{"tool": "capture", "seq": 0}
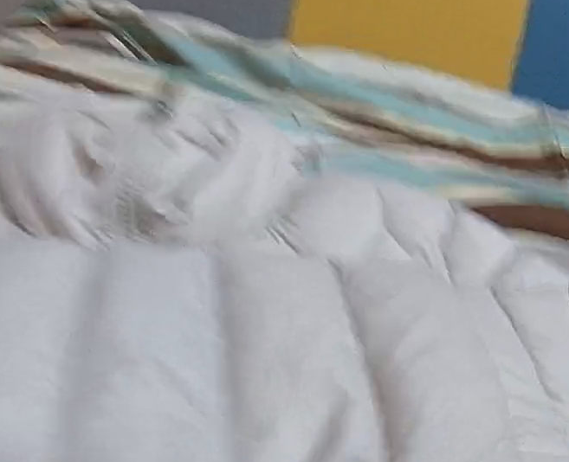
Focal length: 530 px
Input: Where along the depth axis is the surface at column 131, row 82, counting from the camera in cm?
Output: 58.4 cm.
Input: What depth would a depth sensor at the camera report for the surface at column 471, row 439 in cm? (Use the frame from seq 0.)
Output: 15.4 cm.
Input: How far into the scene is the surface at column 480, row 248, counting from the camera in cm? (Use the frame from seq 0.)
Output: 27.9 cm.
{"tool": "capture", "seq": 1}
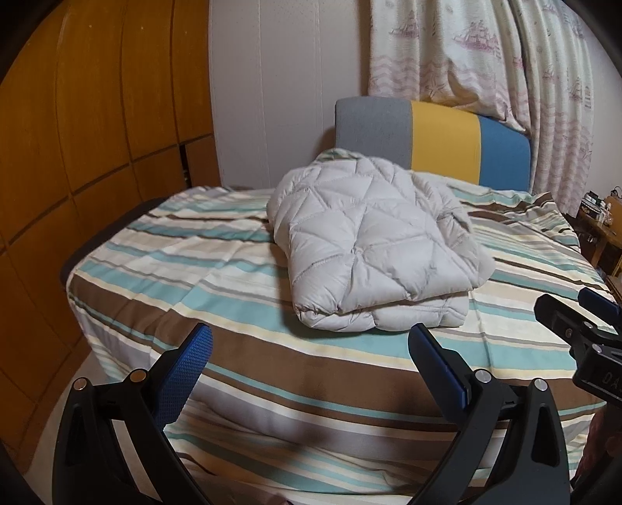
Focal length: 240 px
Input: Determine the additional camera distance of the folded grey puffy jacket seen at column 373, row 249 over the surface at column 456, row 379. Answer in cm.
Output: 20.3 cm.
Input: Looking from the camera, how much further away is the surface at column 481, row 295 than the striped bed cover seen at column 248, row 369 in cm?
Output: 8.7 cm.
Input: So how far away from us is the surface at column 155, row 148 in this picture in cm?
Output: 105.0 cm.
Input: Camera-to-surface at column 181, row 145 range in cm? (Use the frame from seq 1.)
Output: 124.1 cm.
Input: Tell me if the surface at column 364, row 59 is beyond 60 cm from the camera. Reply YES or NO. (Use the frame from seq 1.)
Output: YES.
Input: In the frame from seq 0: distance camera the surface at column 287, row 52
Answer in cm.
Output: 78.0 cm.
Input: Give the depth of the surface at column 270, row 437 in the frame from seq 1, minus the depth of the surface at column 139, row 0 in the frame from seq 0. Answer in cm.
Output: -57.5 cm.
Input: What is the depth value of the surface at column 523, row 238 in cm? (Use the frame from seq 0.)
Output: 35.8 cm.
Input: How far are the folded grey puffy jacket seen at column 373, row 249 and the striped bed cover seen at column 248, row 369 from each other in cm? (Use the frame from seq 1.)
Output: 19.9 cm.
